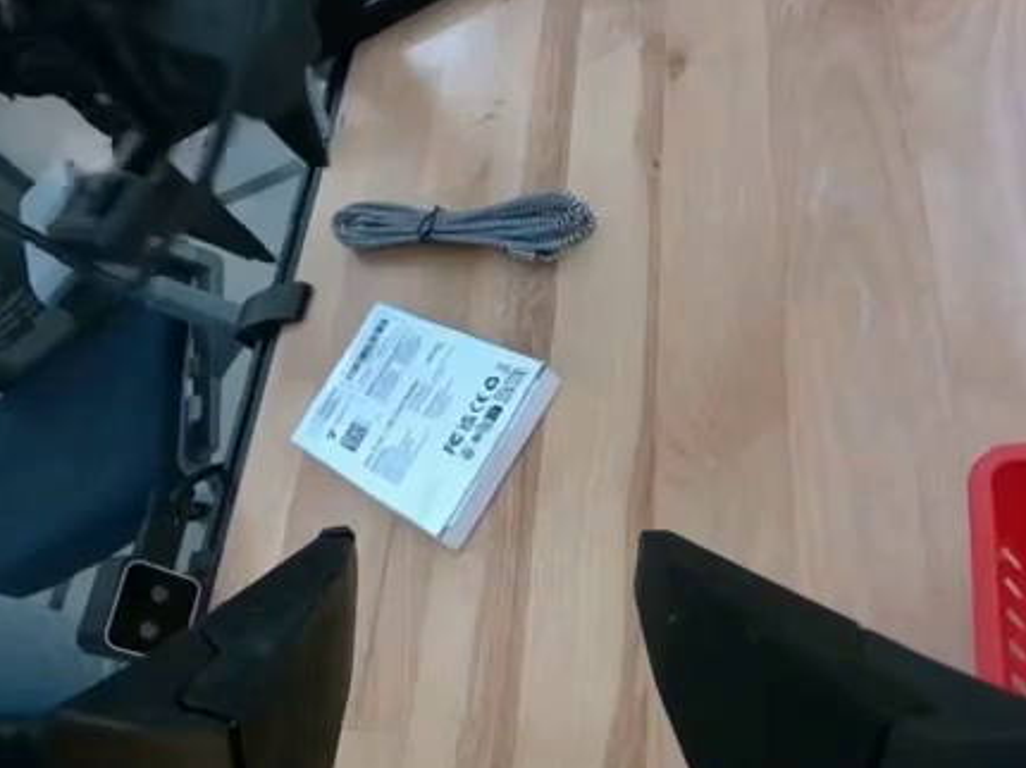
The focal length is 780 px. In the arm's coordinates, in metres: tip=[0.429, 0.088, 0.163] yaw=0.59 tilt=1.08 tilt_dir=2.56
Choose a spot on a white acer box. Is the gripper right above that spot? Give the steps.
White acer box: pixel (430, 401)
Going straight down, the gripper lands at: (798, 756)
Offset right in the image ≈ -0.108 m
Offset up in the image ≈ 0.154 m
Image right, in the arm's axes = (cos(yaw), sin(yaw)) = (cos(0.59), sin(0.59)) = (0.831, 0.556)
Image up, in the arm's axes = (-sin(yaw), cos(yaw)) = (-0.556, 0.831)
Move = offset right × image right + offset up × image up = -0.108 × (0.831, 0.556) + 0.154 × (-0.556, 0.831) = (-0.175, 0.068) m
Target = tip + move = (0.429, 0.088) + (-0.175, 0.068) = (0.254, 0.156) m
Length of the move = √((-0.175)² + 0.068²) = 0.188 m
Lined up (within 0.02 m)? 0.188 ≥ 0.02, so no
